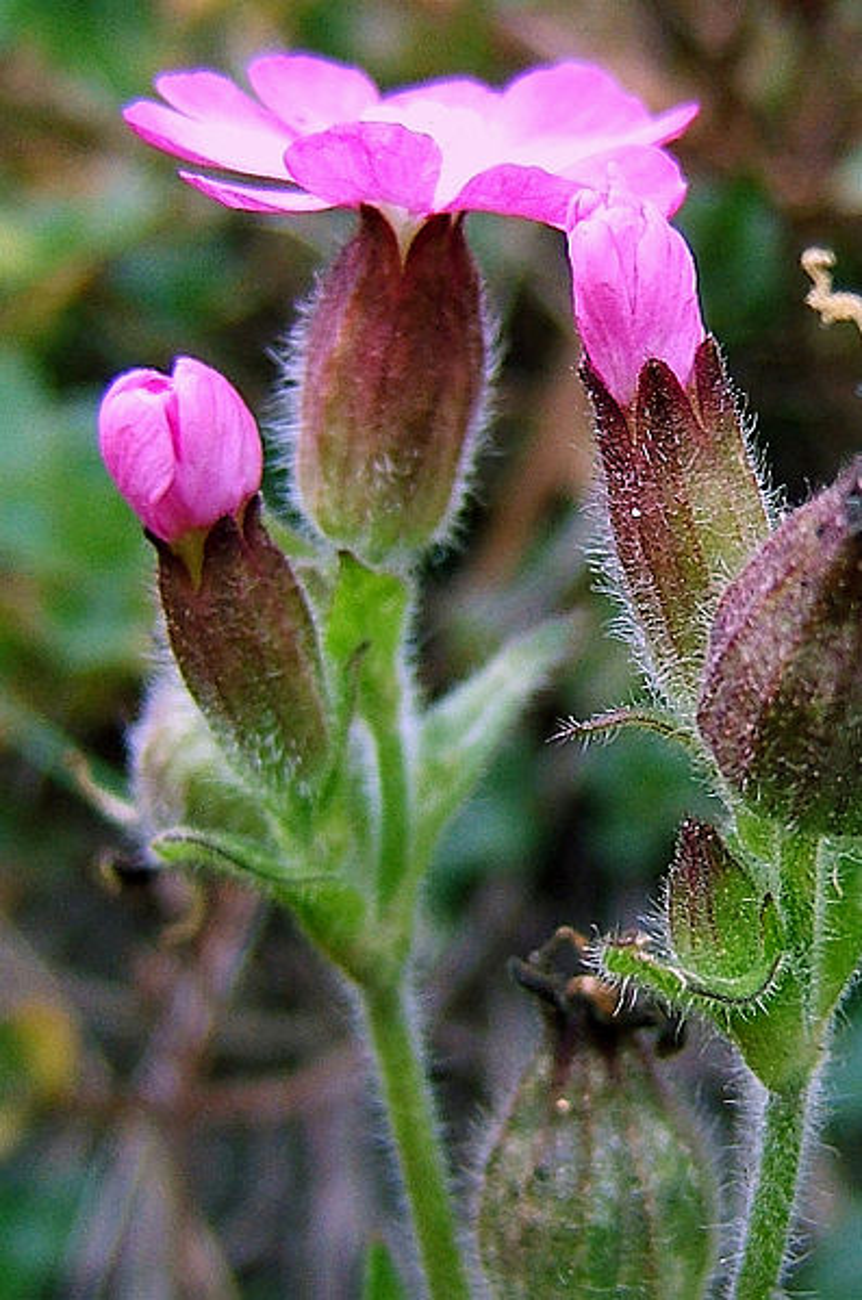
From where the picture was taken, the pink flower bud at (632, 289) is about 10 cm away.
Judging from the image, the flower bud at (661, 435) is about 2 cm long.
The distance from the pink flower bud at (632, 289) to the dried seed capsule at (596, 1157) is 3 cm.
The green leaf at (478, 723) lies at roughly 12 cm from the camera.
